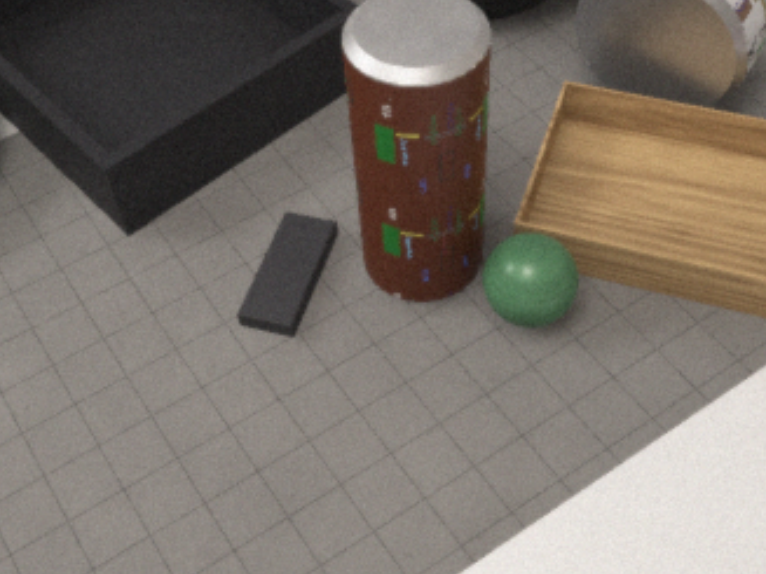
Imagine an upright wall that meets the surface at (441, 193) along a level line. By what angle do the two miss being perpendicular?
~90°
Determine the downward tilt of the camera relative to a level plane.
~53°
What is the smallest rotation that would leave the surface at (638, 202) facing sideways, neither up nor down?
~90°
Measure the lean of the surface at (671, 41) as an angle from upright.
~0°
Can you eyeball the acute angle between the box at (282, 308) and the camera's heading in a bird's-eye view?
~21°
